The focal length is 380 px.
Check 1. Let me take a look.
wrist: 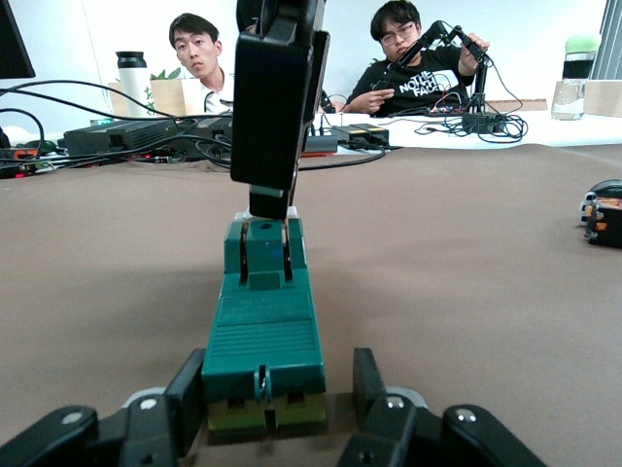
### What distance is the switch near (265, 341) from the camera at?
around 0.15 m

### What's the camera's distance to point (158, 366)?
around 0.18 m

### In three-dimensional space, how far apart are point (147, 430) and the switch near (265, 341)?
around 0.06 m

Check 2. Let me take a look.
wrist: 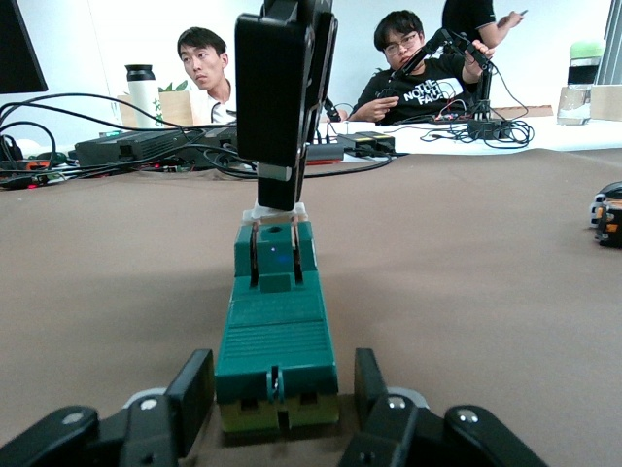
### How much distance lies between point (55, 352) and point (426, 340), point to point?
around 0.19 m

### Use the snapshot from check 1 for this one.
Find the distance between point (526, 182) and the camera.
around 0.44 m

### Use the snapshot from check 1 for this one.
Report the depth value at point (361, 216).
around 0.35 m

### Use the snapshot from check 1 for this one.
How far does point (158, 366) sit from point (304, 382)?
around 0.08 m

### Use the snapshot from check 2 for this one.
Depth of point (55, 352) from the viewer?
around 0.19 m

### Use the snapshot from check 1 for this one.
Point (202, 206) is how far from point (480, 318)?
around 0.30 m

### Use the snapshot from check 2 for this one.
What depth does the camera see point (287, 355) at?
around 0.14 m

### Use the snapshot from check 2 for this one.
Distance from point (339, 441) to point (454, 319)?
around 0.10 m

